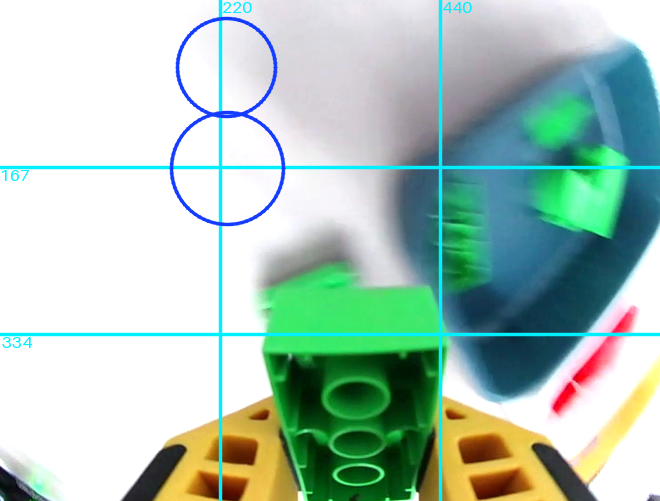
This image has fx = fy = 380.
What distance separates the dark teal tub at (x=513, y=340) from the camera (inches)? About 9.2 inches from the camera.
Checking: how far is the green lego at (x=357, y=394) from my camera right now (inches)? I'd say 2.6 inches.
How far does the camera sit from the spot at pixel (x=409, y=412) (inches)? 2.7 inches.
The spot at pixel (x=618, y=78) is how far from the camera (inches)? The spot at pixel (x=618, y=78) sits about 7.2 inches away.
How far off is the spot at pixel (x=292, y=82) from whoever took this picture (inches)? That's 6.7 inches.
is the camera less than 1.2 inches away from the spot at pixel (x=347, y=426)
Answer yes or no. no
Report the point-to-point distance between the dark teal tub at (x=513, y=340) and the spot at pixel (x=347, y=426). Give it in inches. 8.3 inches or so.
